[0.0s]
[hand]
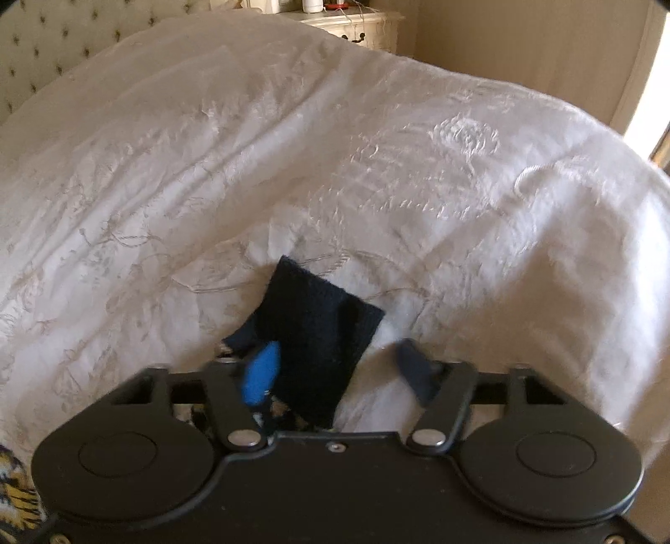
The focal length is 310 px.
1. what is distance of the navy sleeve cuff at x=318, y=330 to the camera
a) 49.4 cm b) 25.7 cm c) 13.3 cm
c
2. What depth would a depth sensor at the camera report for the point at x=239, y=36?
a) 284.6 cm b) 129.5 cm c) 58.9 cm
c
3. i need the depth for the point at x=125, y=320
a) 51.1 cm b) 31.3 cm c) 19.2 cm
c
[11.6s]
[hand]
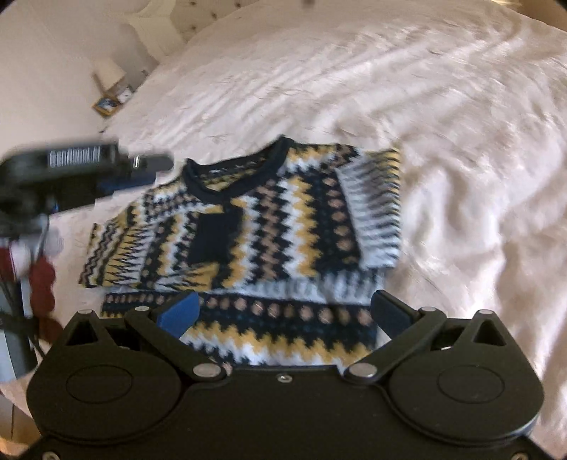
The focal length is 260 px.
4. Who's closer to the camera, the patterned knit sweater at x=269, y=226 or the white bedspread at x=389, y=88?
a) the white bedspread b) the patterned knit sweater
b
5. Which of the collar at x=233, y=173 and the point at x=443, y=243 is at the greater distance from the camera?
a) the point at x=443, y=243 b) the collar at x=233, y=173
b
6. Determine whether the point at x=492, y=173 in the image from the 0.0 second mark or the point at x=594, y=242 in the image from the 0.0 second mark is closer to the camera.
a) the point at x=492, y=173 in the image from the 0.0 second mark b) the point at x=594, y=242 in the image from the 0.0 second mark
b
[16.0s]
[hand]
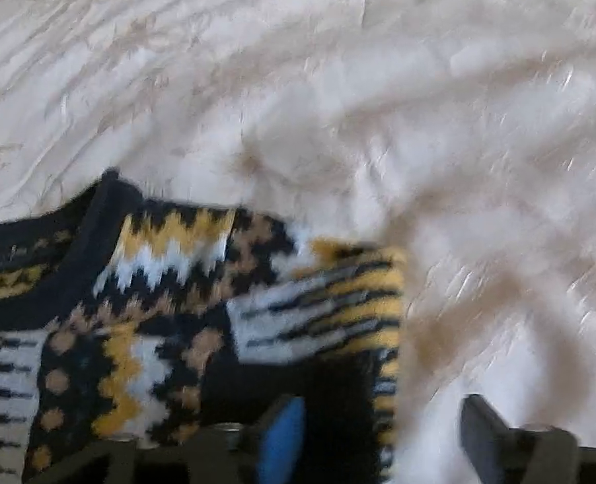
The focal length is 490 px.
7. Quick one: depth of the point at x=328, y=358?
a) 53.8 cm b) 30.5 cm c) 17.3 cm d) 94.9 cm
c
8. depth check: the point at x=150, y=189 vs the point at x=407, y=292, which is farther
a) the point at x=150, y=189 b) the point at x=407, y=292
a
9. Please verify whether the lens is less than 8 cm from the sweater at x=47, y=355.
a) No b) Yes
a
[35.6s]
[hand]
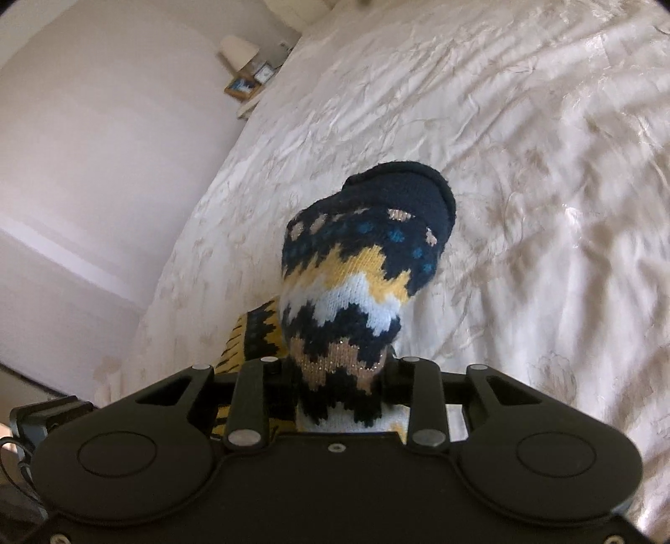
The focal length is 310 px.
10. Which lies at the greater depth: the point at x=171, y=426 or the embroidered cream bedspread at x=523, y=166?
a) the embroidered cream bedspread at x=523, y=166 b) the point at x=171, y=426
a
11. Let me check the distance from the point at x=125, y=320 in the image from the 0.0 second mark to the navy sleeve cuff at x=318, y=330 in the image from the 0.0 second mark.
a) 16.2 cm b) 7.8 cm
a
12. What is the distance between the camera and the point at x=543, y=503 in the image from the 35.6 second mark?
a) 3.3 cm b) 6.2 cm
a
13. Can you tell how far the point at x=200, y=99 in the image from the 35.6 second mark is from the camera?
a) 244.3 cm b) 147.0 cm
b
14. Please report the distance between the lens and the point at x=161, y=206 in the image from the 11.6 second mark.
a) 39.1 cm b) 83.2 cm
a
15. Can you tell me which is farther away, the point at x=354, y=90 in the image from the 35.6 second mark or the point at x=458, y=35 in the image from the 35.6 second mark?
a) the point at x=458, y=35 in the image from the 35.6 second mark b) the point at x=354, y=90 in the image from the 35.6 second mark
b
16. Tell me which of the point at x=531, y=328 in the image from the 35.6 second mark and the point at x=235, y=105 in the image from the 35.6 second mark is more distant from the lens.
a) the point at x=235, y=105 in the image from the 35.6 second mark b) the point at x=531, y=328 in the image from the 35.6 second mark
a
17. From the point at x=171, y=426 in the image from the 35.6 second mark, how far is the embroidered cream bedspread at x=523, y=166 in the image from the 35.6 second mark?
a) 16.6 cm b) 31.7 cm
b
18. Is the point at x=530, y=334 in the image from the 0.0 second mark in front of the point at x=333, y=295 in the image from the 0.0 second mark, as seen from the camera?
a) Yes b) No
a
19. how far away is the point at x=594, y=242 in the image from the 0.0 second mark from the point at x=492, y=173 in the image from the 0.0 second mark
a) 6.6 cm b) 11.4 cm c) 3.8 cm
a
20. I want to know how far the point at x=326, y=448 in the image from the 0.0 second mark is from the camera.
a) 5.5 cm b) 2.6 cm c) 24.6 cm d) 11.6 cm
a
